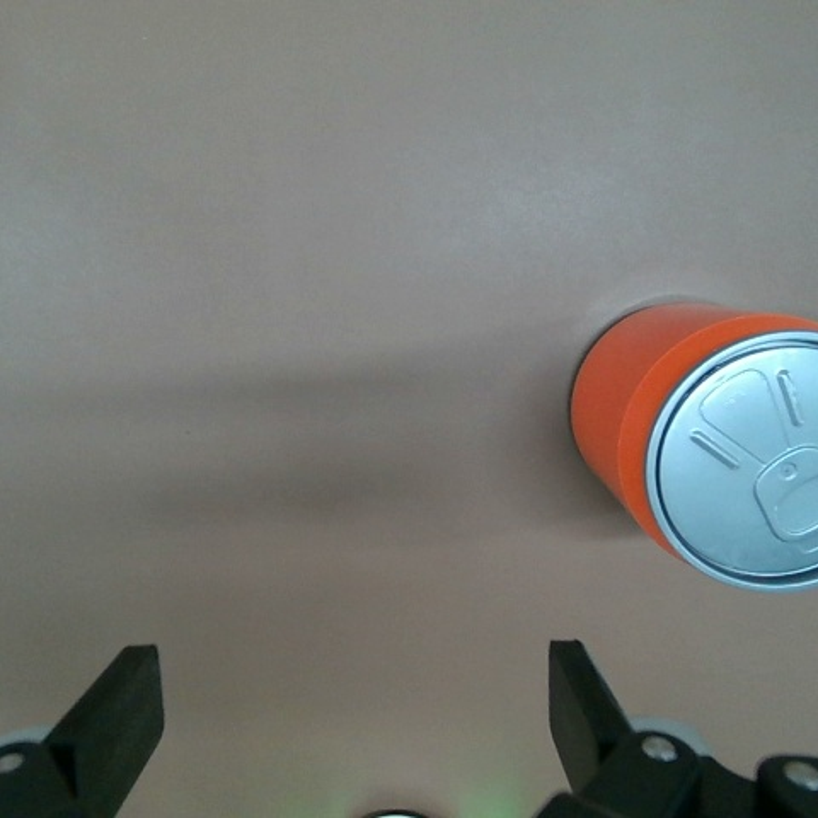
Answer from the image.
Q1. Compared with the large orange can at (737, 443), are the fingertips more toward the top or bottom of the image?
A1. bottom

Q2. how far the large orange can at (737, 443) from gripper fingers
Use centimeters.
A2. 32.2 cm

